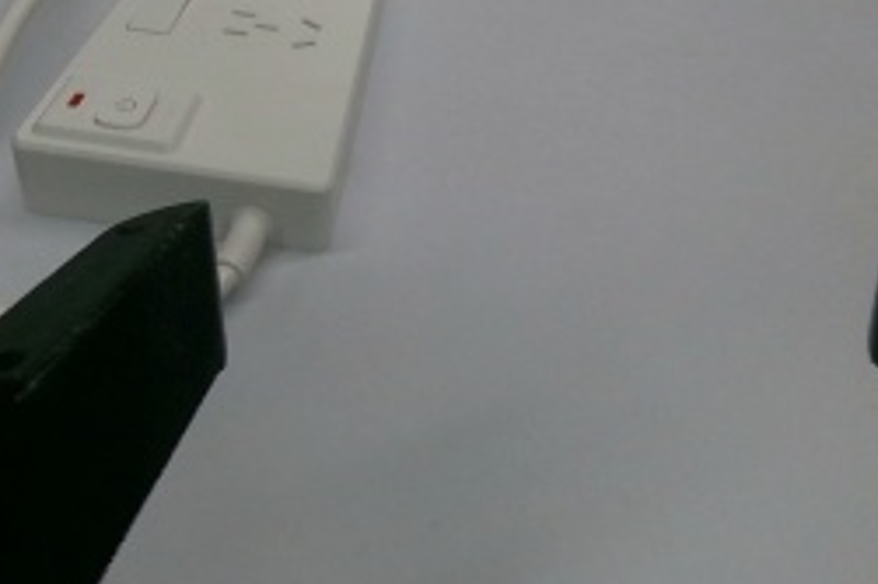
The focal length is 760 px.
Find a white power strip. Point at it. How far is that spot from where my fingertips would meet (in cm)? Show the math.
Where the fingertips would meet: at (530, 239), depth ~ 11.4 cm
White power strip: at (222, 61), depth ~ 24.4 cm
Ahead = object depth - fingertip depth = 24.4 - 11.4 = 13.0 cm
Right of the fingertips ~ -8.8 cm
Down from the fingertips ~ -4.9 cm
Straight-line distance = sqrt(ahead**2 + right**2 + down**2) = sqrt(13.0**2 + (-8.8)**2 + (-4.9)**2) = 16.4 cm
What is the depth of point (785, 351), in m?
0.225
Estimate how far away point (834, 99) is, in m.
0.347
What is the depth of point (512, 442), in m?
0.187
